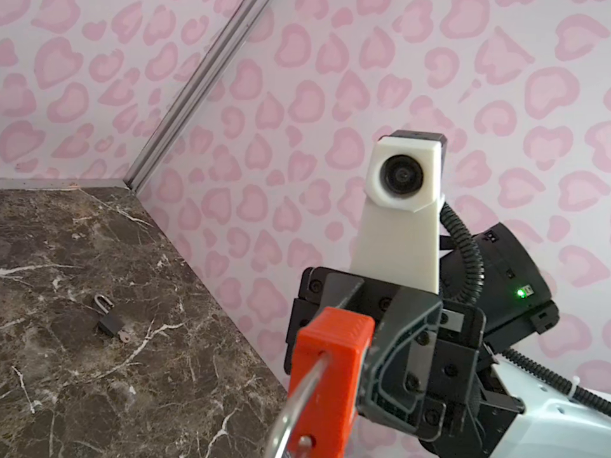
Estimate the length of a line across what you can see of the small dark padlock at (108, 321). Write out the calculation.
Real size ~ 6.8 cm
Edge pixels: (94, 297), (119, 339)
Apparent size = sqrt((119 - 94)**2 + (339 - 297)**2) = 49 px
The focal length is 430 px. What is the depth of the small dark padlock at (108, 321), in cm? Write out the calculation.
Distance from the camera = focal length * real size / apparent size = 430 * 6.8 / 49 = 59.7 cm
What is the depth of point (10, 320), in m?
0.50
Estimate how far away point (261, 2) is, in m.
0.77
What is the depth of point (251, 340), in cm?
89.8
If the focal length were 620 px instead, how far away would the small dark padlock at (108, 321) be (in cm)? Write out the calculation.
Distance from the camera = focal length * real size / apparent size = 620 * 6.8 / 49 = 86.0 cm
